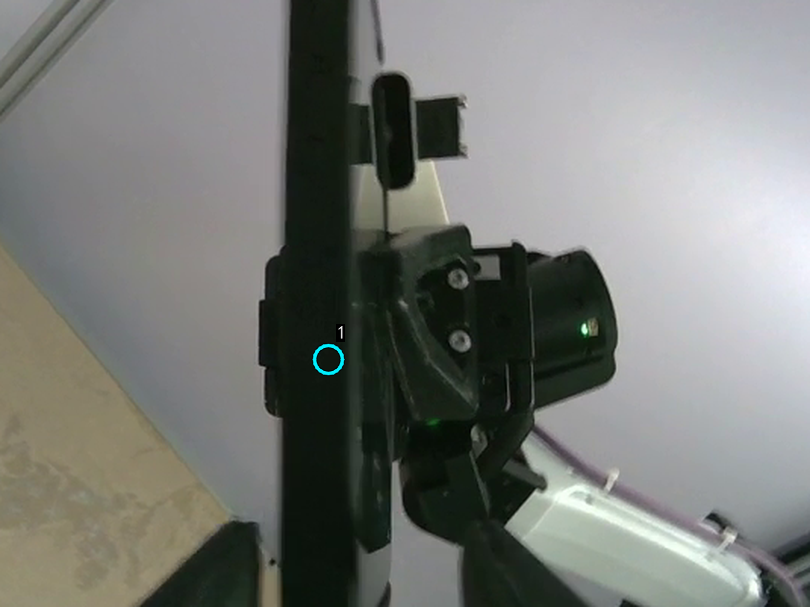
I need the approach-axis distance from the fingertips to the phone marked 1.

0.3 in

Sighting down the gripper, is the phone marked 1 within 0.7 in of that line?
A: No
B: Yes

A

